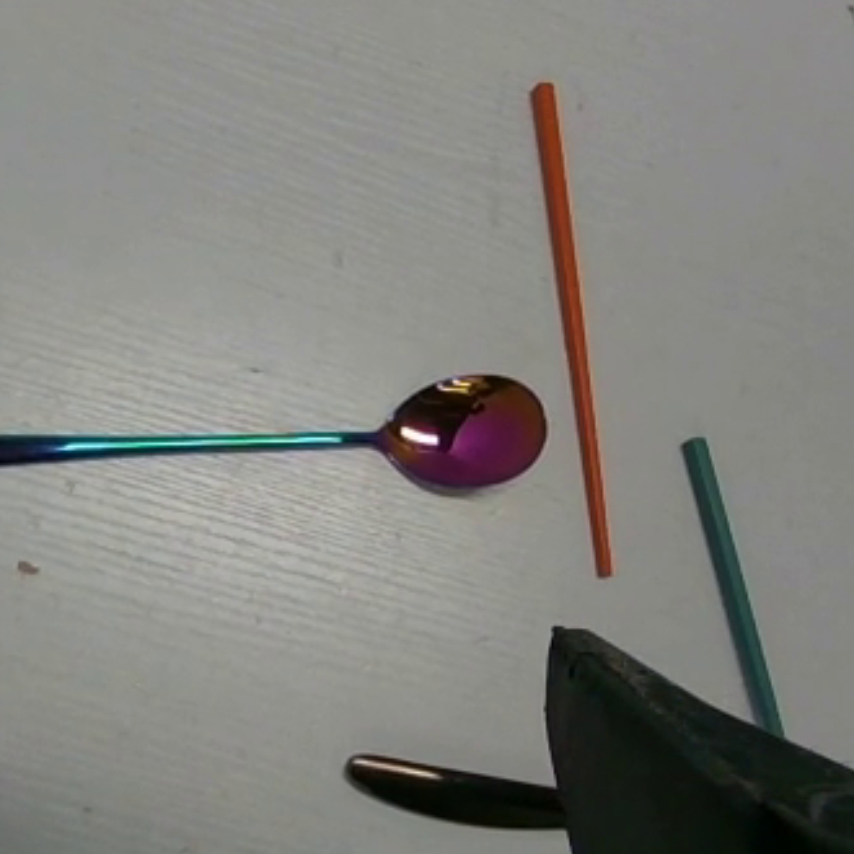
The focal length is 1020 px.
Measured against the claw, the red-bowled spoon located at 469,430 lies right.
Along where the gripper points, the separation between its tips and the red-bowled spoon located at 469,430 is 16.2 centimetres.
